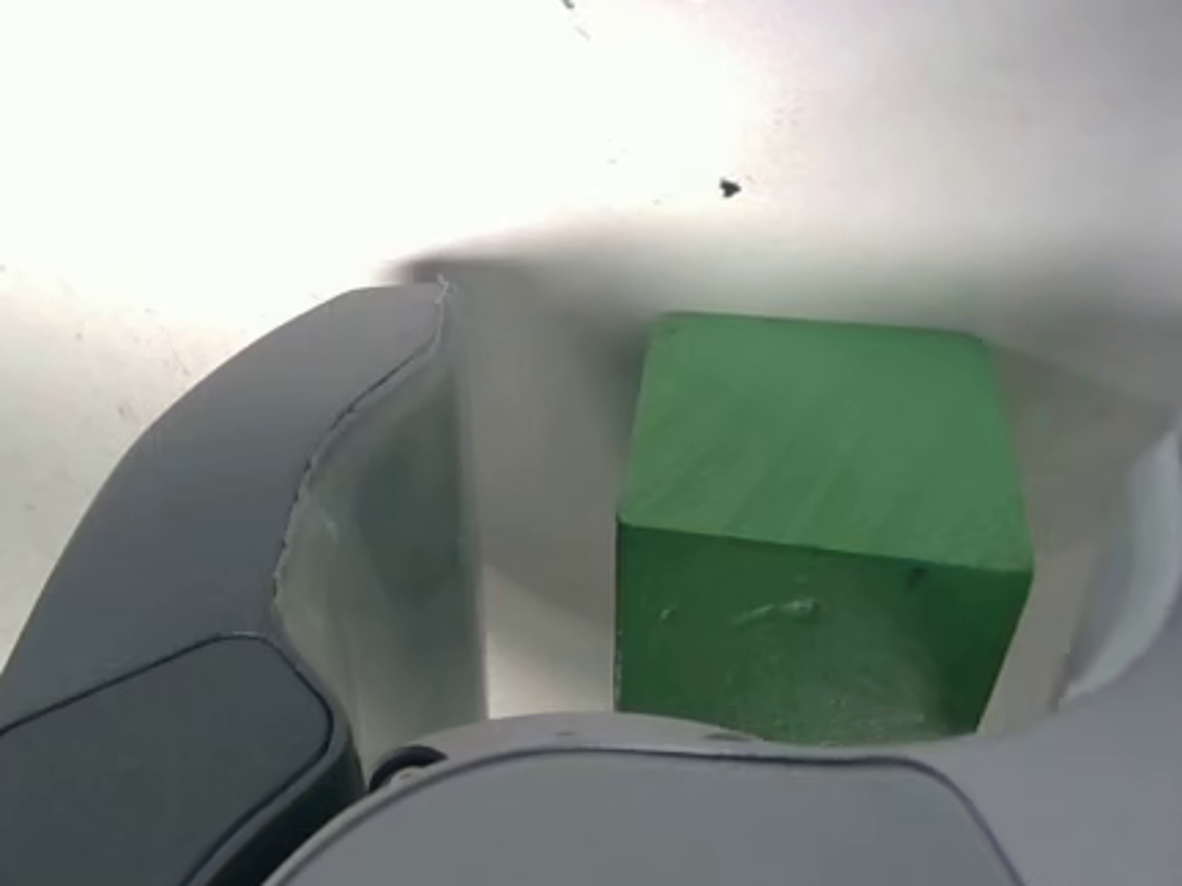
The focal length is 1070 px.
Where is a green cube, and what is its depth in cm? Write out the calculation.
Pixel: (827, 518)
Edges: (616, 518), (1028, 547)
Span in pixels = √((1028 − 616)² + (547 − 518)²) = 413 px
True span ≈ 3.9 cm
Distance = focal length × true span / span in pixels = 1070 × 3.9 / 413 = 10.1 cm
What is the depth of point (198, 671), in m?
0.07
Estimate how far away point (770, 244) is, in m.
0.13
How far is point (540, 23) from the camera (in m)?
0.12
